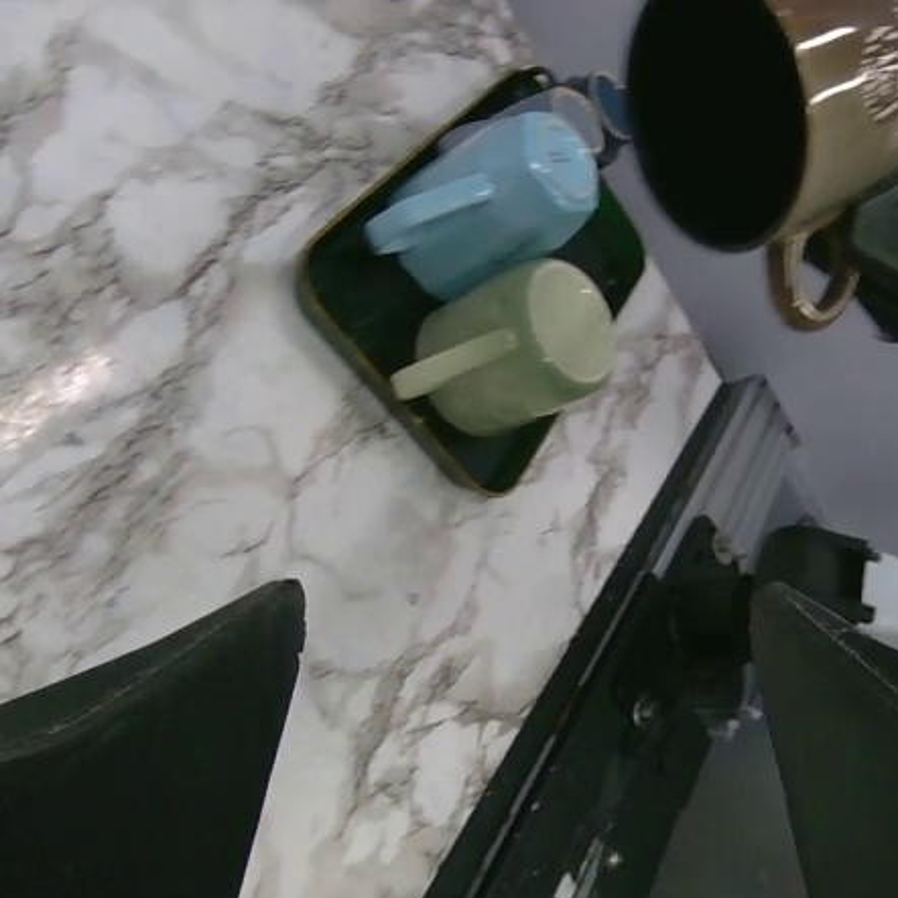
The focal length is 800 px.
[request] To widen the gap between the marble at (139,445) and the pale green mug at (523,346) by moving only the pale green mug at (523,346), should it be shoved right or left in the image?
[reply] right
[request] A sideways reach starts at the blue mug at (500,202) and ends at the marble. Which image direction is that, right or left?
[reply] left
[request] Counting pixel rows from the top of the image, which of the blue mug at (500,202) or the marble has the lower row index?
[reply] the blue mug
